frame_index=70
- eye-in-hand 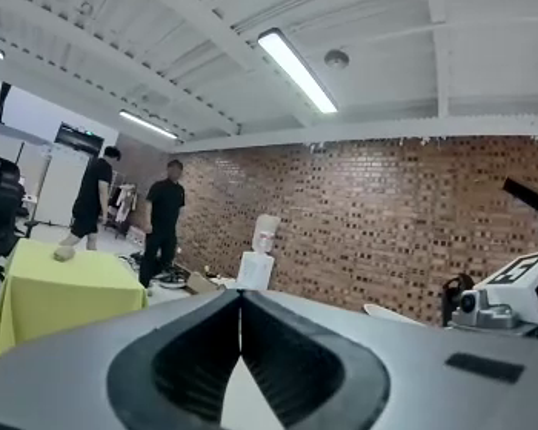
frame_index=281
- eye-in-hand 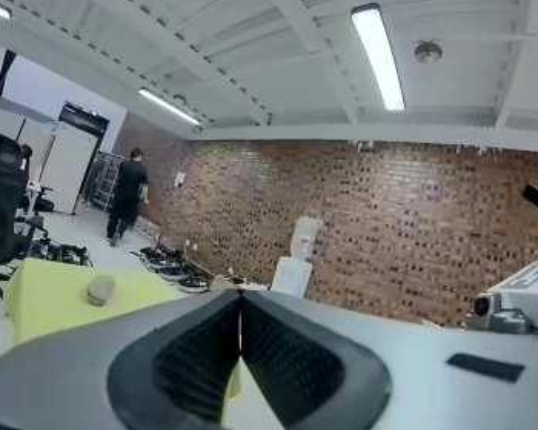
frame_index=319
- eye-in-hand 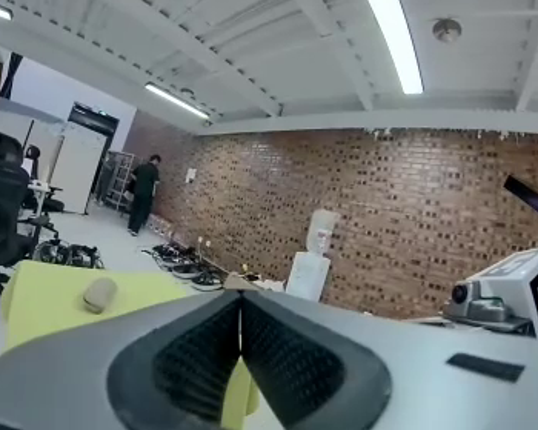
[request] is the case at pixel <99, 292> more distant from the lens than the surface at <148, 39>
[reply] no
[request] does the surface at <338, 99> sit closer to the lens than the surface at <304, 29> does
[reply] no
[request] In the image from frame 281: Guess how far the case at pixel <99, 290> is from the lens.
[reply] about 2.0 feet
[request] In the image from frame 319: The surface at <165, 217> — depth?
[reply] about 16.5 feet
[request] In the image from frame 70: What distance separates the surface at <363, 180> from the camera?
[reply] about 8.7 feet
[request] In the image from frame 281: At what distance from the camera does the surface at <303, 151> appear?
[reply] about 10.6 feet
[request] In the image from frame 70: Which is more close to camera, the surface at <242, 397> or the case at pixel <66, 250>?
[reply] the surface at <242, 397>
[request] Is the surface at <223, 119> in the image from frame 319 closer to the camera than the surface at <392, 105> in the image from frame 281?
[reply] no
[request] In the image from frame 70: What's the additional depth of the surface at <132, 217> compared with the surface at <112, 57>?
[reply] about 11.4 feet
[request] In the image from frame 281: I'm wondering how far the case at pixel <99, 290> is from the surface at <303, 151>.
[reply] about 10.0 feet
